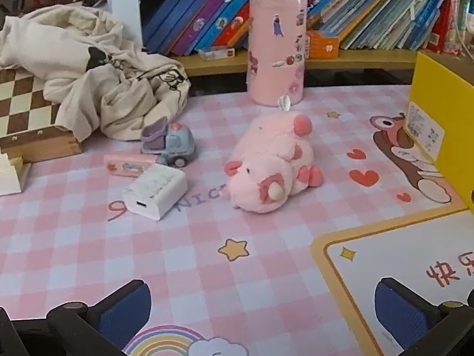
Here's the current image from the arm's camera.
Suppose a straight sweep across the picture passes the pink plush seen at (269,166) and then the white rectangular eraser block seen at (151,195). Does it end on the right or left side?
left
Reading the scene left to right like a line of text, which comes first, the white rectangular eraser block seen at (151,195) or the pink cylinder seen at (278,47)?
the white rectangular eraser block
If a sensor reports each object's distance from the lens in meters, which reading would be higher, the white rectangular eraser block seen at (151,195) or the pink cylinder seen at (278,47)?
the pink cylinder
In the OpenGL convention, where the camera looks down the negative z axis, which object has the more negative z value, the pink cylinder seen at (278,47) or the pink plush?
the pink cylinder
